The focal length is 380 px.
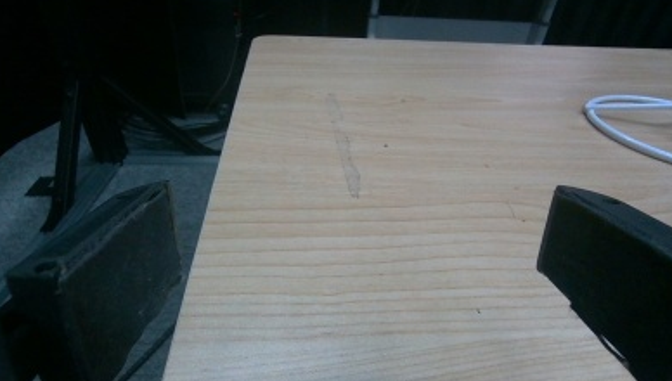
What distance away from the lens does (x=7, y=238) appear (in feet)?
3.363

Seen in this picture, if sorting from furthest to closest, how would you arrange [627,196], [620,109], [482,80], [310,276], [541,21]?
1. [541,21]
2. [482,80]
3. [620,109]
4. [627,196]
5. [310,276]

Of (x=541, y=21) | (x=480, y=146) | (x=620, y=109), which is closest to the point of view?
(x=480, y=146)

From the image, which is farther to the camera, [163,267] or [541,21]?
[541,21]

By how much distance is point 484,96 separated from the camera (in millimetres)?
359

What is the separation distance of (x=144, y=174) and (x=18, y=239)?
0.404 m

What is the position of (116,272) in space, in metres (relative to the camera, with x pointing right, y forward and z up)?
(-0.039, 0.066, -0.015)

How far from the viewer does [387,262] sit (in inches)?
6.97

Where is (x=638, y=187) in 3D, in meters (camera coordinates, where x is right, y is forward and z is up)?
(0.193, 0.245, 0.002)

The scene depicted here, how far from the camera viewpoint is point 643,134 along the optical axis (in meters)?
0.309

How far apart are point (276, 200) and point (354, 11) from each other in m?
1.647

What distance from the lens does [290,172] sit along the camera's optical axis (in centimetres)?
23.4

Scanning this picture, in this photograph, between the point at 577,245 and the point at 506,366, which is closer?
the point at 577,245

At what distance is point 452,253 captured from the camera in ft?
0.608

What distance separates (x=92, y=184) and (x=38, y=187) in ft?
0.578

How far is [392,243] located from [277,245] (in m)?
0.056

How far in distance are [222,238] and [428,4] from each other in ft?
6.083

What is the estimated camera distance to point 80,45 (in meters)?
1.066

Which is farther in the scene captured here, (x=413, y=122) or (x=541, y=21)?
(x=541, y=21)

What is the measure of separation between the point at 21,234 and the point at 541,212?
51.73 inches

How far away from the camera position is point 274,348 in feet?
0.451

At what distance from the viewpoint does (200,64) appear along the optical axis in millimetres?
1433

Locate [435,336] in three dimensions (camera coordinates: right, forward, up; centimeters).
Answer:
(3.8, 14.7, -5.7)
